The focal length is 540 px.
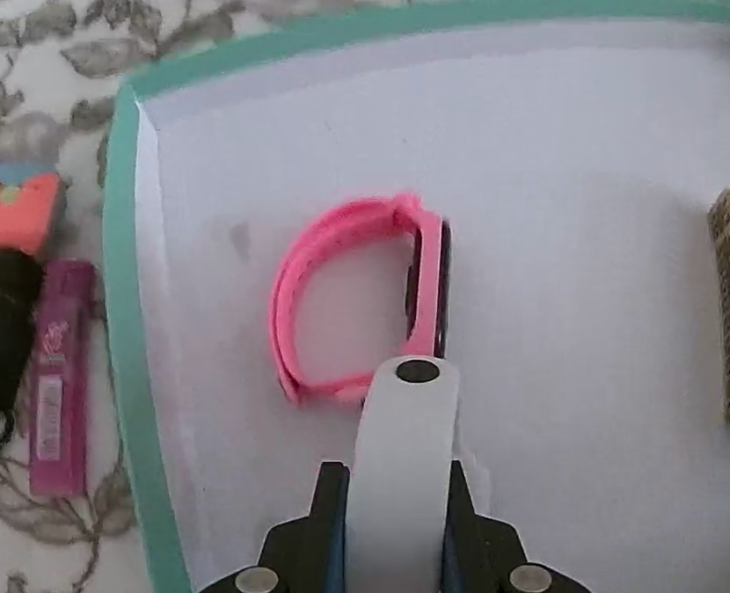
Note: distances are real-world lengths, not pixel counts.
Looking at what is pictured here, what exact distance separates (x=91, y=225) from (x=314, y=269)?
9.2 cm

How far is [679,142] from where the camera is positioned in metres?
0.186

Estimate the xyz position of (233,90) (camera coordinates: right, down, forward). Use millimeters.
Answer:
(-50, -79, 191)

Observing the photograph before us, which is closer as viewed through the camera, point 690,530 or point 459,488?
point 459,488

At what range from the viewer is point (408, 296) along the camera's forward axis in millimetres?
152

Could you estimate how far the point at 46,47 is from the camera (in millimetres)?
232

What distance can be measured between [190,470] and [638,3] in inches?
9.74

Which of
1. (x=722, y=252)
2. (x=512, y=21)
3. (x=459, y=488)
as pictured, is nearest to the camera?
(x=459, y=488)

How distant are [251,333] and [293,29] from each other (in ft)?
0.353

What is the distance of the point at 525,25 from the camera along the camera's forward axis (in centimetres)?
19.2

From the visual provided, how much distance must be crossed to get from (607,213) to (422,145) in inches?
2.73

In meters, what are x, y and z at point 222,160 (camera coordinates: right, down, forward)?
(-0.052, -0.050, 0.189)

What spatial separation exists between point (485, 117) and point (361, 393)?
11.4 centimetres

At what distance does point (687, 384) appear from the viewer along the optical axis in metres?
0.151

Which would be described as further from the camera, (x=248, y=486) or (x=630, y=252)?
(x=630, y=252)

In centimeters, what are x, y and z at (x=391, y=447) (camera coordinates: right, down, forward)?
(0.5, 2.8, 9.8)

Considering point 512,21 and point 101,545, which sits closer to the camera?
point 101,545

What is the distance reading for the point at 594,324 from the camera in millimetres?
160

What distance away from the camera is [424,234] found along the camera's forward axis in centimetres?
15.1

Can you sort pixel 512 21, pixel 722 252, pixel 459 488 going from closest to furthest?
pixel 459 488 < pixel 722 252 < pixel 512 21

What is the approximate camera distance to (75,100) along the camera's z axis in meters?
0.213

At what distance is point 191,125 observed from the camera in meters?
0.196

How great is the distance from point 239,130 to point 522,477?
15.5 cm
